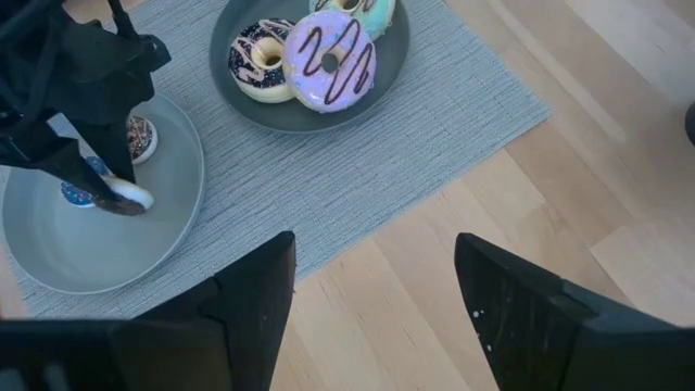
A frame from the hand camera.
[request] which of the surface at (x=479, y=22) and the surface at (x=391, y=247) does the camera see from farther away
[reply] the surface at (x=479, y=22)
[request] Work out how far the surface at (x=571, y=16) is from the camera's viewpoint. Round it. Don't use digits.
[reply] thirty-four centimetres
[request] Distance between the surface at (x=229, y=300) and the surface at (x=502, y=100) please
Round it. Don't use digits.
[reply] thirty-two centimetres
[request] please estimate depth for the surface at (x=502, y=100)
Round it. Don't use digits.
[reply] thirty-two centimetres
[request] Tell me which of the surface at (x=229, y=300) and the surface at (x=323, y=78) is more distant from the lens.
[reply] the surface at (x=323, y=78)
